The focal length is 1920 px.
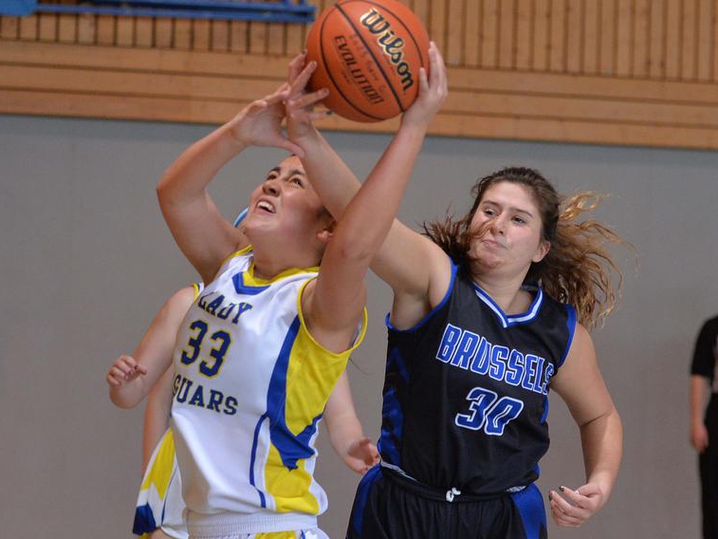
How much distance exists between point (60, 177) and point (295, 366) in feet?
26.1

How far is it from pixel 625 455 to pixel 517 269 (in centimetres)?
757

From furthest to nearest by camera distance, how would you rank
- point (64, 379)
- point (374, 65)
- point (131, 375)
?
point (64, 379) → point (131, 375) → point (374, 65)

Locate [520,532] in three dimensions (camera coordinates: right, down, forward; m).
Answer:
(0.52, 0.85, 6.19)

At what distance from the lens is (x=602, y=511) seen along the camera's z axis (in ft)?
44.8

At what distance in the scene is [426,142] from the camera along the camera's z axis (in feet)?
43.8

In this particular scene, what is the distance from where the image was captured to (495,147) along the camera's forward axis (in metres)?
13.5

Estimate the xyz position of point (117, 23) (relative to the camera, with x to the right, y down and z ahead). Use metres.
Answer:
(-1.61, -1.63, 12.77)

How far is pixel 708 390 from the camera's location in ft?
45.5

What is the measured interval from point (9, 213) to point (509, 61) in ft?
12.0

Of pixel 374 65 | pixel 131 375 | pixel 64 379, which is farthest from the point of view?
pixel 64 379

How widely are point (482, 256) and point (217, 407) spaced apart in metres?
1.37

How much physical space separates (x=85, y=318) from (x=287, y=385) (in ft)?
25.5

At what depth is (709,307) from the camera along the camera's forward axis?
13.9 m

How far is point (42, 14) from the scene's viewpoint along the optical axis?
12.6 m

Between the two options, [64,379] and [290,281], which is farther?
[64,379]

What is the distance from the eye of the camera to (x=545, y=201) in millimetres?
6401

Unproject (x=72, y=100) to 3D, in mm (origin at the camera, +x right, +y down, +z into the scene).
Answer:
(-1881, -1112, 12641)

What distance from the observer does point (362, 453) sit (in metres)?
5.92

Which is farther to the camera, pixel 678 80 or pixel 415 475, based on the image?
pixel 678 80

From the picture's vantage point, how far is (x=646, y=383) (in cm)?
1374

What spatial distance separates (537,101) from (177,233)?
8.24 metres
